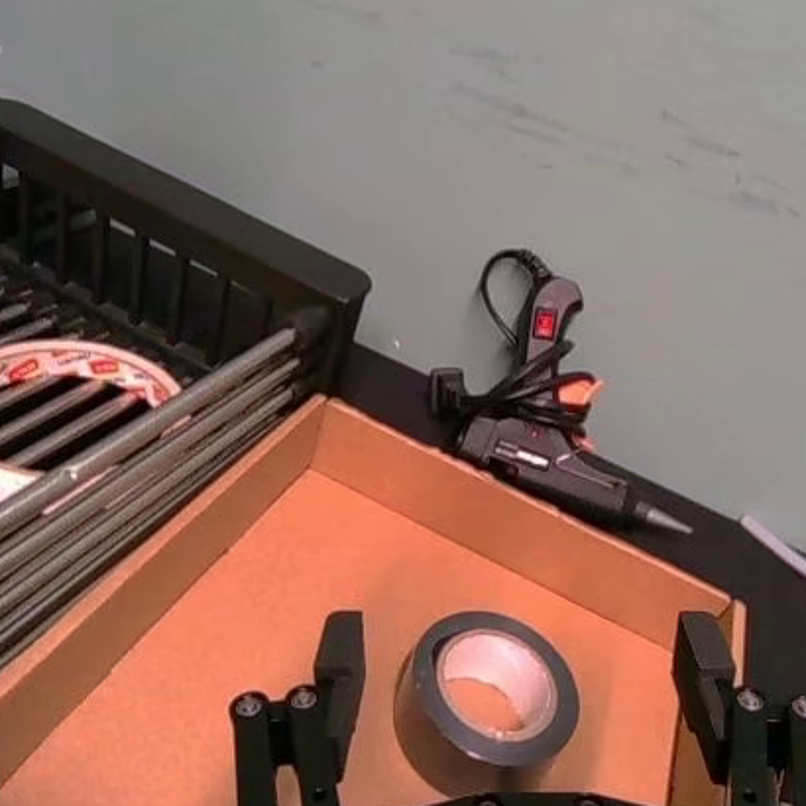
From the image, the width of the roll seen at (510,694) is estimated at 2 in.
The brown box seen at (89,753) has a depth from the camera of 9 in.
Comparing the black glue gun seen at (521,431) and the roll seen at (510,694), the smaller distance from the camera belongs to the roll.
